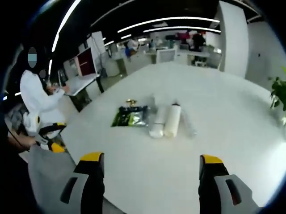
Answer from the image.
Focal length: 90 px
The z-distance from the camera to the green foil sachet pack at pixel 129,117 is 38.3 centimetres.
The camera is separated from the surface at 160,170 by 21.4 centimetres.
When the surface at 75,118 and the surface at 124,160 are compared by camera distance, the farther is the surface at 75,118.
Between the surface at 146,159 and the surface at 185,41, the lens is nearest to the surface at 146,159.
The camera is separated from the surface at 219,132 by 25.7 centimetres.
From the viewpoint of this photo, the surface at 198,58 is 202.6 centimetres away.
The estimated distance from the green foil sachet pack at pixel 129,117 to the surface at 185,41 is 491.5 centimetres.
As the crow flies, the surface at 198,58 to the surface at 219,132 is 258.5 centimetres.
